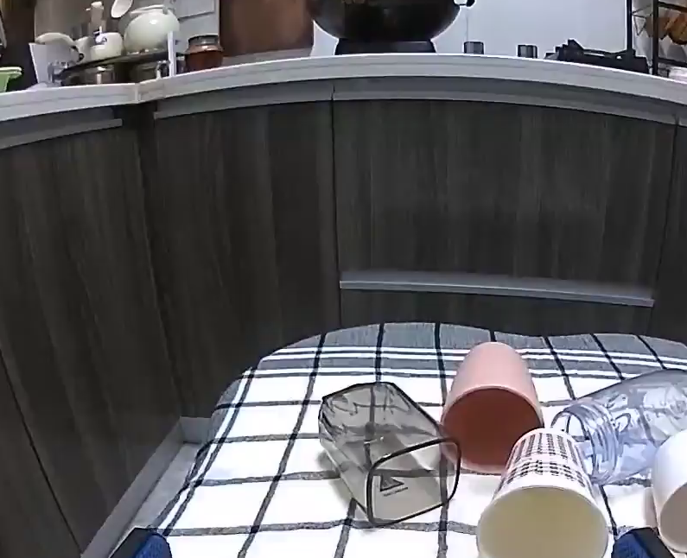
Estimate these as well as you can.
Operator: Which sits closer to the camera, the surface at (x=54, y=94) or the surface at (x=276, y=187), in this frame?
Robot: The surface at (x=54, y=94)
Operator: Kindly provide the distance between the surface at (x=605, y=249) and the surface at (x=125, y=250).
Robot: Approximately 0.884 m
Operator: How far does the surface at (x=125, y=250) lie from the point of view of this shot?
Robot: Approximately 0.958 m
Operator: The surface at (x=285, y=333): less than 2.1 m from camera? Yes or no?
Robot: Yes
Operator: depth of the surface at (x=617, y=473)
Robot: Approximately 0.313 m
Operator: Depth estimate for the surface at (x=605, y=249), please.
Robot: Approximately 0.880 m
